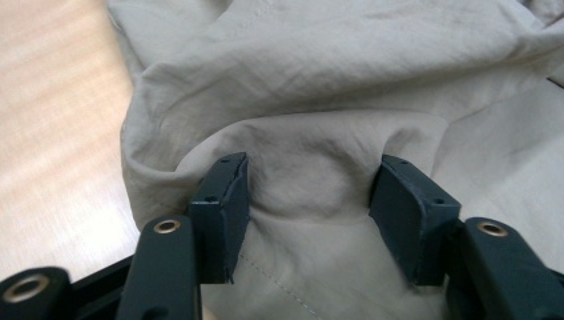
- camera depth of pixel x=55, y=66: 0.137 m.
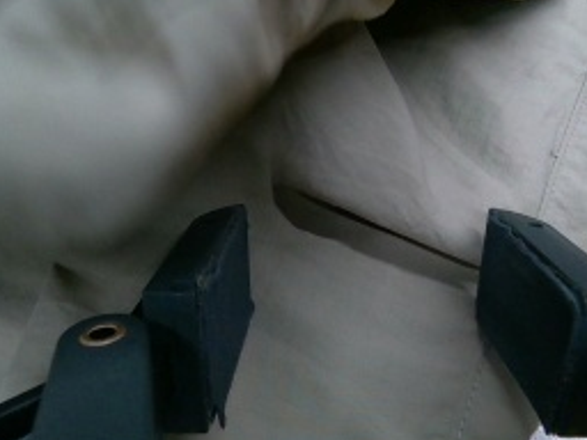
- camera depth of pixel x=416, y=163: 0.113 m.
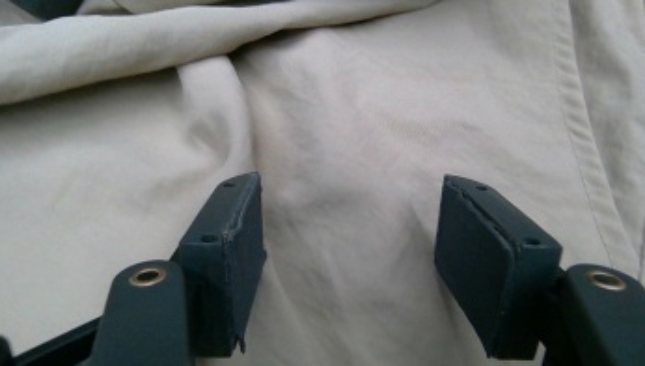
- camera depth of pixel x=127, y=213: 0.103 m.
